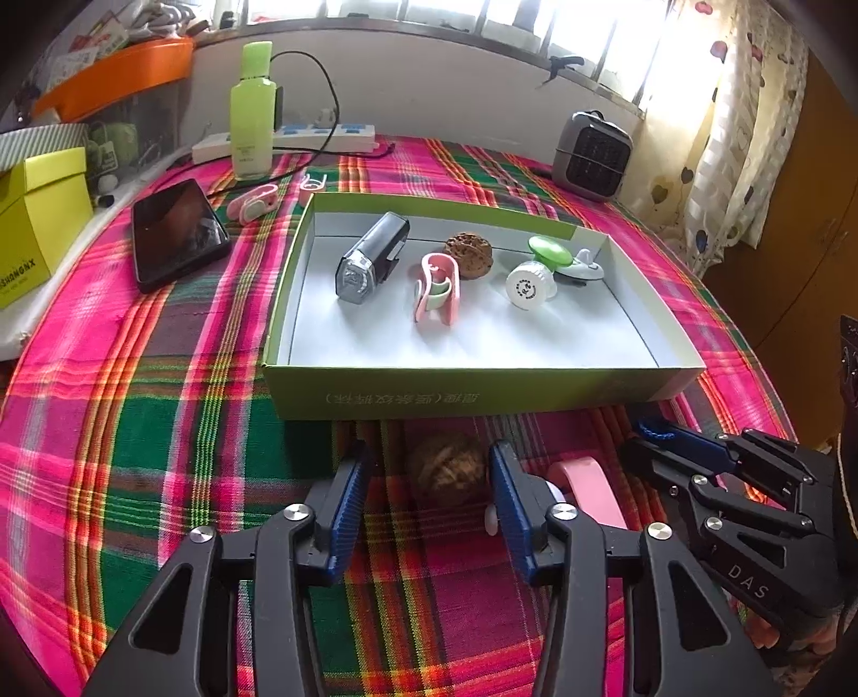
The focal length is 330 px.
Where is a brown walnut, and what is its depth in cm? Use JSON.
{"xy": [448, 472], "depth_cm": 11.3}
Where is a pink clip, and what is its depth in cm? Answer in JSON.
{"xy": [437, 290], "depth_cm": 18.1}
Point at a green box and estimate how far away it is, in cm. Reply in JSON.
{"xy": [483, 389], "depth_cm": 12.8}
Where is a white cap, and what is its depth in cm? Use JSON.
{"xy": [529, 284], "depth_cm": 18.8}
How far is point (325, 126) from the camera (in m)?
0.345
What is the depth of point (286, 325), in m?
0.138
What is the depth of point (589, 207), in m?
0.399
